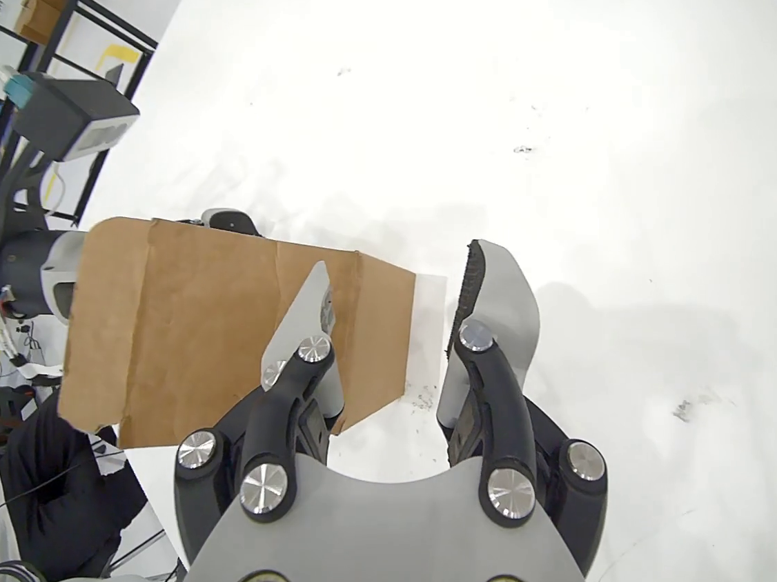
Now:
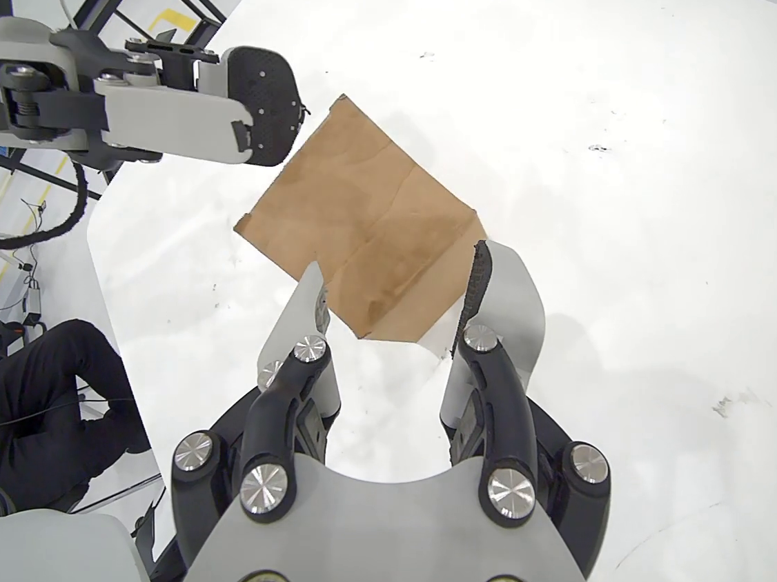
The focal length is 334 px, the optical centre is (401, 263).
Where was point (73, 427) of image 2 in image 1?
[93, 484]
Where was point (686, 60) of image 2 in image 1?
[605, 35]
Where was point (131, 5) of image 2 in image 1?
[74, 49]
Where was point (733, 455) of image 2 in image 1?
[699, 459]
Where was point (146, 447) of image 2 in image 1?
hidden
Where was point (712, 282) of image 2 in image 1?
[658, 278]
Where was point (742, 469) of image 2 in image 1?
[711, 473]
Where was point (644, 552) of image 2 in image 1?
[622, 566]
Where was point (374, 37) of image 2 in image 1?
[292, 58]
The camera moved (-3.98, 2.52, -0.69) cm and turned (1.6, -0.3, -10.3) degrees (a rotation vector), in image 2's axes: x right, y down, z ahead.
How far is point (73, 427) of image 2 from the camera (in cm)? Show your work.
Match in image 1: (93, 484)
Lens distortion: too large to triangulate
Depth by eye ≈ 75.4 cm
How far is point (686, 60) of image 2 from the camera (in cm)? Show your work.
Match in image 1: (605, 35)
Lens distortion: too large to triangulate
Depth by eye ≈ 19.5 cm
